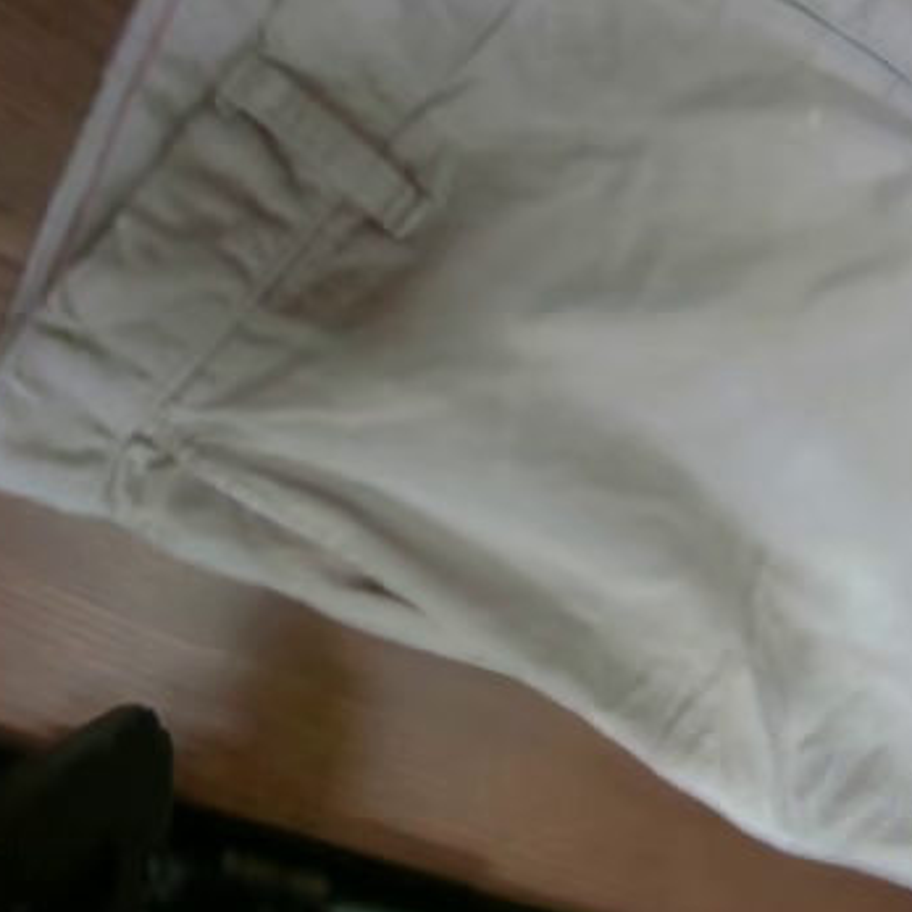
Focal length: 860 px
Prompt: Which direction, left or right, aligns the end effector with the grey garment located at (642, 329)?
Response: right

Prompt: Would a 40 cm advance of the TCP along its approach vector fall short of the grey garment located at (642, 329)?
Response: no

